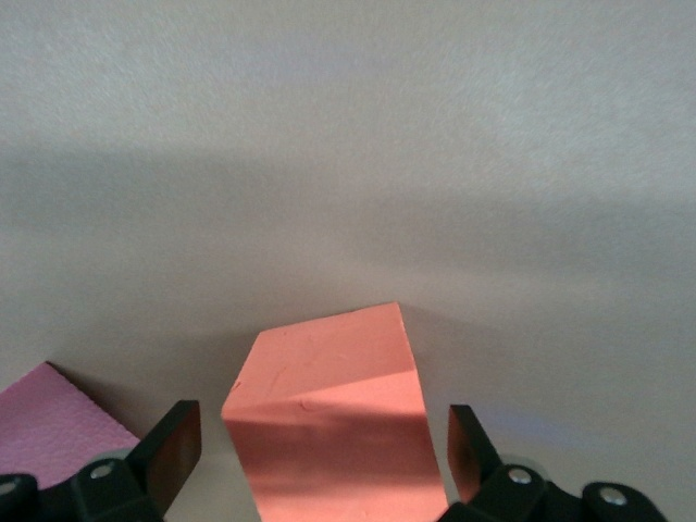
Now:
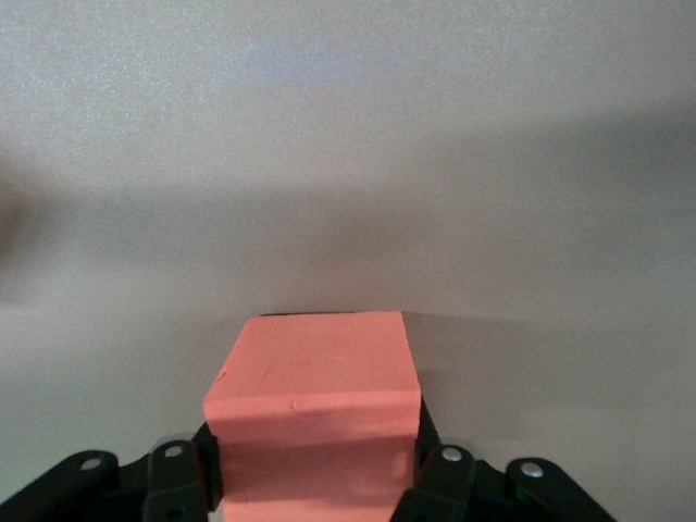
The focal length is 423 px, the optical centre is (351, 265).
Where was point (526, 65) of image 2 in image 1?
[576, 473]
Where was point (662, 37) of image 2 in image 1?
[658, 478]
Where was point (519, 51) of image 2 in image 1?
[574, 465]
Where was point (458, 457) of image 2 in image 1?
on the gripper
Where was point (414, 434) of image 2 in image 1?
on the gripper
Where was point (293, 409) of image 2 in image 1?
moved
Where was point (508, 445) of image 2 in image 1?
out of view
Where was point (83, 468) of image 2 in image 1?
on the gripper
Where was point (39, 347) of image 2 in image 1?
out of view
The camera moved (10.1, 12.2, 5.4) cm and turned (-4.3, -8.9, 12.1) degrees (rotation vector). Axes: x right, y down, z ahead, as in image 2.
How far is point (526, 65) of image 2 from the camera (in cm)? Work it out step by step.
Match in image 1: (576, 473)
Lens distortion: small
Corrected for the turn = (576, 473) rotated by (4.3, 8.9, -12.1) degrees = (700, 393)
Parallax in y = 393 − 65 = 328 px
Pixels from centre = 393 − 265 = 128 px
Depth = (focal length × move down − pixels from centre × move ahead) ÷ parallax = (423 × 12.2 − 128 × 5.4) ÷ 328 = (5160.6 − 691.2) ÷ 328 = 4469.4 ÷ 328 = 13.6 cm
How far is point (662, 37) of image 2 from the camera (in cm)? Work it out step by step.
Match in image 1: (658, 478)
Lens distortion: small
Corrected for the turn = (658, 478) rotated by (4.3, 8.9, -12.1) degrees = (801, 384)
Parallax in y = 384 − 37 = 347 px
Pixels from centre = 384 − 265 = 119 px
Depth = (focal length × move down − pixels from centre × move ahead) ÷ parallax = (423 × 12.2 − 119 × 5.4) ÷ 347 = (5160.6 − 642.6) ÷ 347 = 4518 ÷ 347 = 13.0 cm
